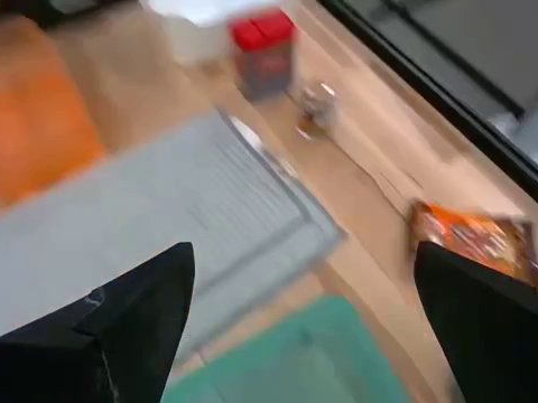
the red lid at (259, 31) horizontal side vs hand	Left.
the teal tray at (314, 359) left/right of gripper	Right.
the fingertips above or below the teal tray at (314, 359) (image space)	Above.
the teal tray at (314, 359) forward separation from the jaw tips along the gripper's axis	13.9 cm.
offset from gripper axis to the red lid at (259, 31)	3.1 cm left, then 8.5 cm up.
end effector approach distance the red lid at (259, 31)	32.2 cm.
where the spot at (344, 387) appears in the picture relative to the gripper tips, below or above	Below.
